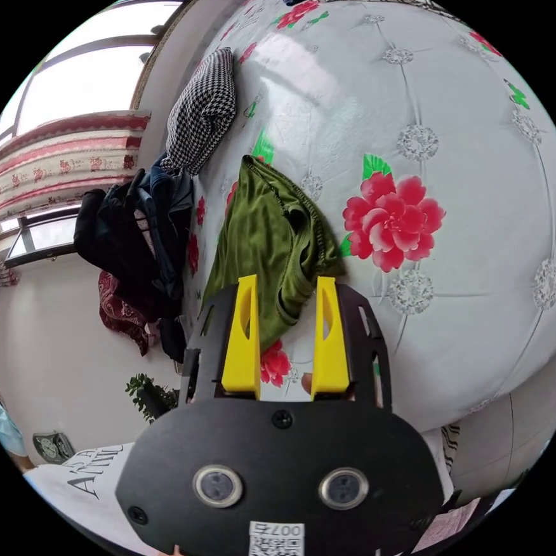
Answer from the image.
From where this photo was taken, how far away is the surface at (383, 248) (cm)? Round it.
17 centimetres
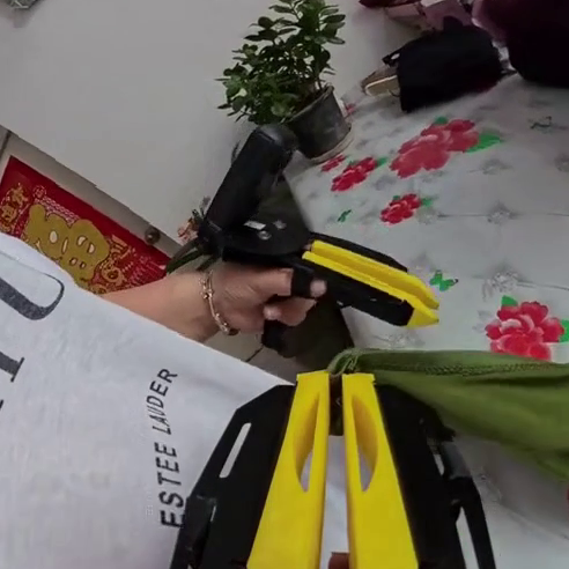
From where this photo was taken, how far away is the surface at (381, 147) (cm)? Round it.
99 centimetres
